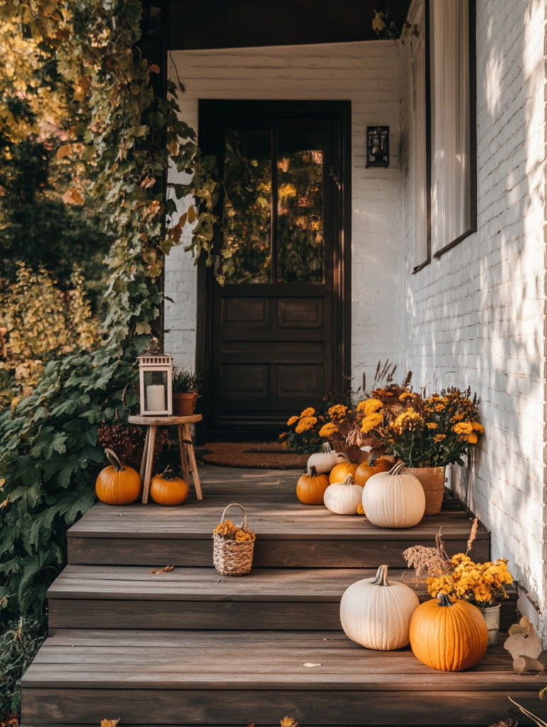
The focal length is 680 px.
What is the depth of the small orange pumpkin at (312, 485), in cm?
317.0
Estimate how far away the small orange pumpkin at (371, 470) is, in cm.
309.8
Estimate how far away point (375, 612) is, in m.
2.158
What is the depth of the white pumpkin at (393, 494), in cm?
266.6
